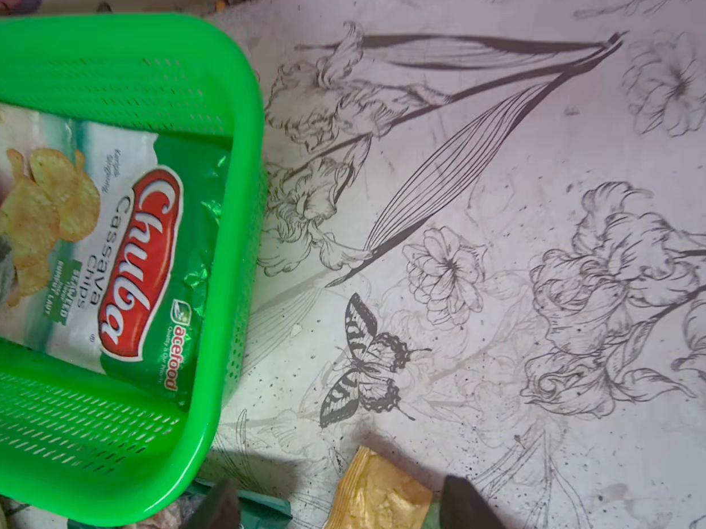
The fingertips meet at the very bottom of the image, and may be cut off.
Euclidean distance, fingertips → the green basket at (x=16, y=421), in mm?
259
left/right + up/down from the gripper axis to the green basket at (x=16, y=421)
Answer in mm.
left by 210, down by 96
